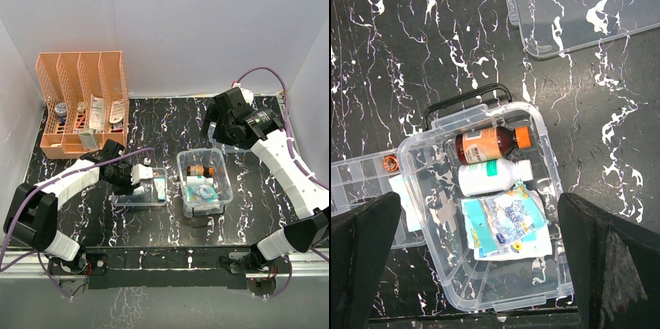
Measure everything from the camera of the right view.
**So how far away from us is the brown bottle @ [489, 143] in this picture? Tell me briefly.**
0.36 m from the camera.

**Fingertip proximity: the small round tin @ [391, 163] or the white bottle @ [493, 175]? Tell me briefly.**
the white bottle

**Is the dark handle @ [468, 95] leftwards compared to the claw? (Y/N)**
Y.

